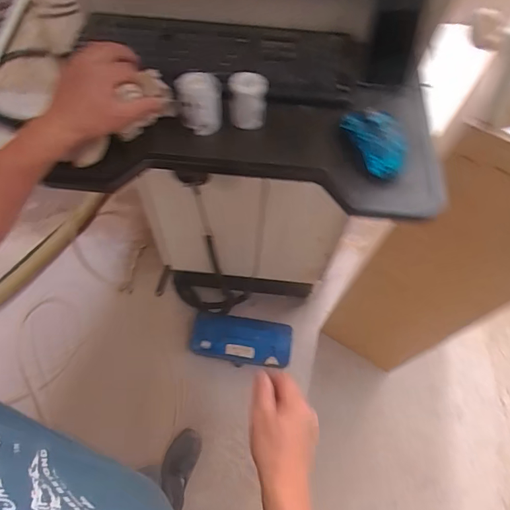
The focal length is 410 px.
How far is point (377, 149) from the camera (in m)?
0.53
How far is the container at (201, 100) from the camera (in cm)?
56.4
